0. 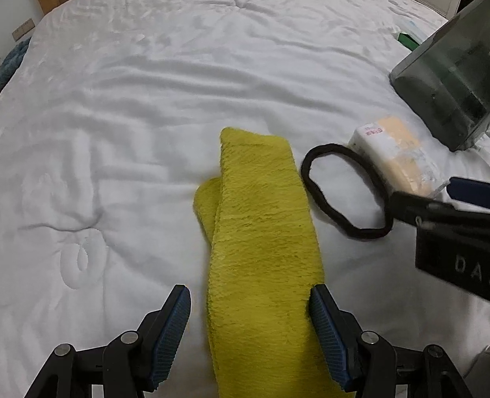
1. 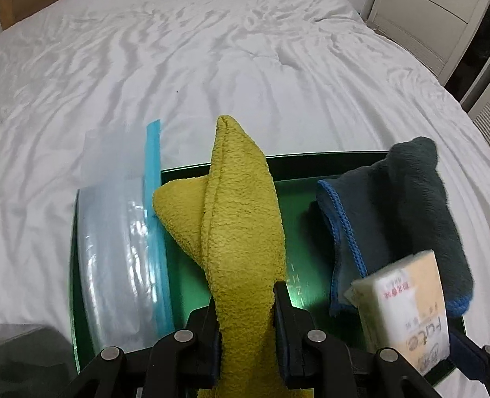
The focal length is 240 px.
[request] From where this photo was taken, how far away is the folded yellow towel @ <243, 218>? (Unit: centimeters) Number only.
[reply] 10.8
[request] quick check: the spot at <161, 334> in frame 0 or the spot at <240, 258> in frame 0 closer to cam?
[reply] spot at <161, 334> in frame 0
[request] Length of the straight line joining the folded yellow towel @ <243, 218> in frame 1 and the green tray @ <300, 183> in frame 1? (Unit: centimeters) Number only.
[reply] 10.1
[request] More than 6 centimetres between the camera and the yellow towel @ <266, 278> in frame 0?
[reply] Yes.
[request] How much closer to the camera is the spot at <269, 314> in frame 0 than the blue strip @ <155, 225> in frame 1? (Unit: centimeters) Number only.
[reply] 3.5
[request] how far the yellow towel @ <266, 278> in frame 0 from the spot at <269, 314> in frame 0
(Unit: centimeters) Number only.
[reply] 1.9
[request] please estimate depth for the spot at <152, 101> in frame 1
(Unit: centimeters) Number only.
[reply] 23.1
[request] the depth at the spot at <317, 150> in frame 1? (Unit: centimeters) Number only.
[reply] 21.0
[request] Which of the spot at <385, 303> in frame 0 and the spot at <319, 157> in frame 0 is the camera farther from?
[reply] spot at <319, 157> in frame 0
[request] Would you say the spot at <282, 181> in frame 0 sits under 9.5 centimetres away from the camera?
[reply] No.
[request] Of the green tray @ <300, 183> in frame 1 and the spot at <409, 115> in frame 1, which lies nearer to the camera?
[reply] green tray @ <300, 183> in frame 1
